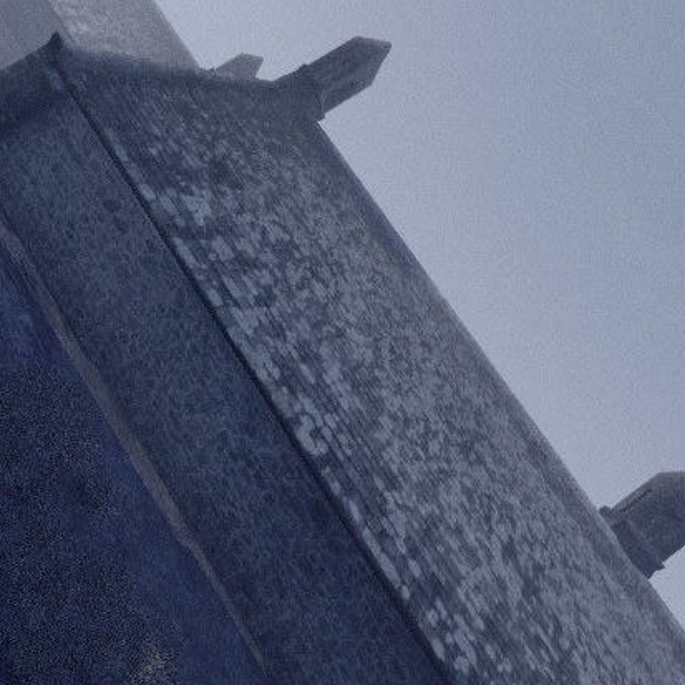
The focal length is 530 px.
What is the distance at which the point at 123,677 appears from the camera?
6.50m

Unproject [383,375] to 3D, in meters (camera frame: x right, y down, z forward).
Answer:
(1.07, 0.81, 14.33)

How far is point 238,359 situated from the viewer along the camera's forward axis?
1181 cm

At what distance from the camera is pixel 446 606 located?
1195 cm

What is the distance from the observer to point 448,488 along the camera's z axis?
13811mm

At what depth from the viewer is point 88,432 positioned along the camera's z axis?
8351mm

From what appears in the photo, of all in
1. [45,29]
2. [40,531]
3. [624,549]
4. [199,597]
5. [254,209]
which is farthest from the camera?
[45,29]

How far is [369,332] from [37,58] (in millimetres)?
10784

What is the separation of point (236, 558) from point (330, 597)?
2.09 metres

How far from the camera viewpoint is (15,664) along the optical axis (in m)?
5.11

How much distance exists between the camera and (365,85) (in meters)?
19.9

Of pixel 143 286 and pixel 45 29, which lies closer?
pixel 143 286

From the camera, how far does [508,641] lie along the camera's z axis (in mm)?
12617

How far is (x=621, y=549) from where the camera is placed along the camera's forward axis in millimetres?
17890

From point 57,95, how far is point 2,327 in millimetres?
6672

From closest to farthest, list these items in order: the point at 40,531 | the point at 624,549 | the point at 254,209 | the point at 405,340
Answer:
the point at 40,531 → the point at 254,209 → the point at 405,340 → the point at 624,549

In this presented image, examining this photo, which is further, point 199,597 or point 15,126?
point 15,126

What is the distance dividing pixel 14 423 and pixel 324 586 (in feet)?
22.9

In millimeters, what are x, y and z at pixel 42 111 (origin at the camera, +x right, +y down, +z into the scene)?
(-7325, -5636, 12180)

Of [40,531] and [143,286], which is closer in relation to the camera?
[40,531]

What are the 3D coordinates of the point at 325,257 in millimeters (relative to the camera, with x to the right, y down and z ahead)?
(-512, -2524, 15250)

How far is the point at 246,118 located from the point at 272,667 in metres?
14.5

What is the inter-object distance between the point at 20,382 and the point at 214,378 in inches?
169
